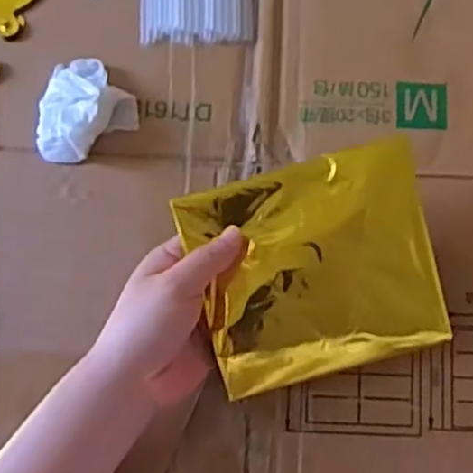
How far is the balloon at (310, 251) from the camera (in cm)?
40.4
